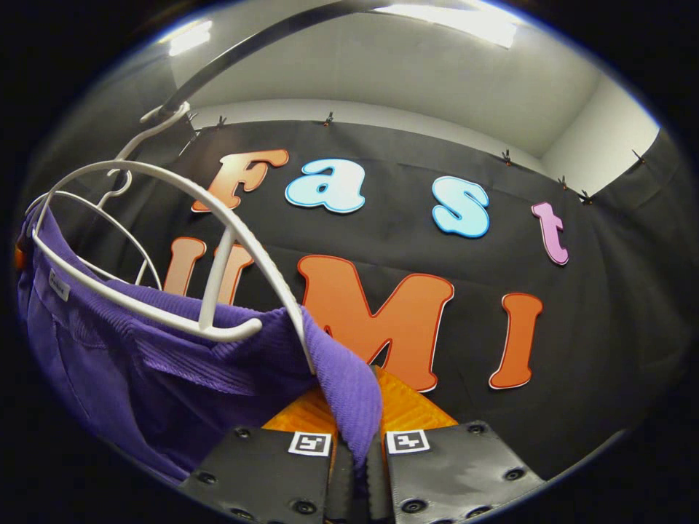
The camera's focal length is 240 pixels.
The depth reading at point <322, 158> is 749 millimeters.
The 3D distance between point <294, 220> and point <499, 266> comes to 588 millimeters.
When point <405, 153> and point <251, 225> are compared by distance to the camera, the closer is point <251, 225>.
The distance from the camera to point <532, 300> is 509 millimeters.
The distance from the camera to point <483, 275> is 544 millimeters.
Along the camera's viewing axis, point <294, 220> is 619 millimeters out.
